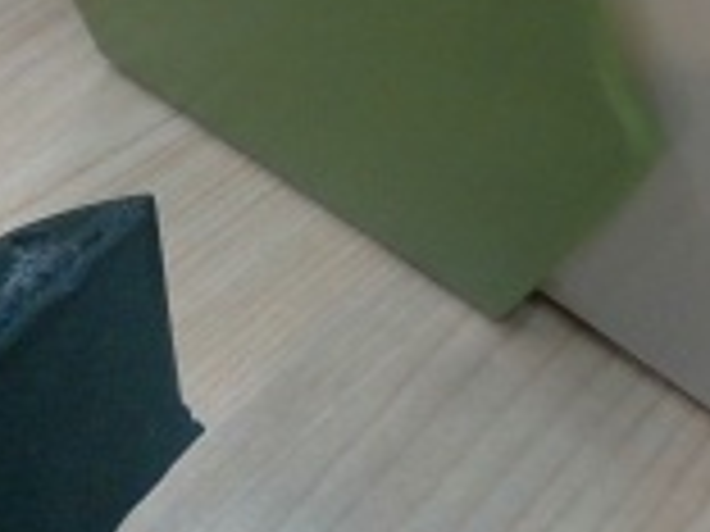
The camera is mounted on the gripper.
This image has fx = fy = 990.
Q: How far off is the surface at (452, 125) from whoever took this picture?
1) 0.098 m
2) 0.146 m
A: 2) 0.146 m
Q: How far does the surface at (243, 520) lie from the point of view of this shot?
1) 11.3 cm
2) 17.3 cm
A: 2) 17.3 cm
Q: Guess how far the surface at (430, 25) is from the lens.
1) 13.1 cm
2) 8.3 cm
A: 1) 13.1 cm
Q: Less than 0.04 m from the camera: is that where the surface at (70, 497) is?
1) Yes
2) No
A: 2) No
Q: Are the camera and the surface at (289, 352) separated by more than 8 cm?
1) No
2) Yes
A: 2) Yes
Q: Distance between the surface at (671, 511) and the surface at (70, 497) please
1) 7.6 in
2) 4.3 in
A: 2) 4.3 in
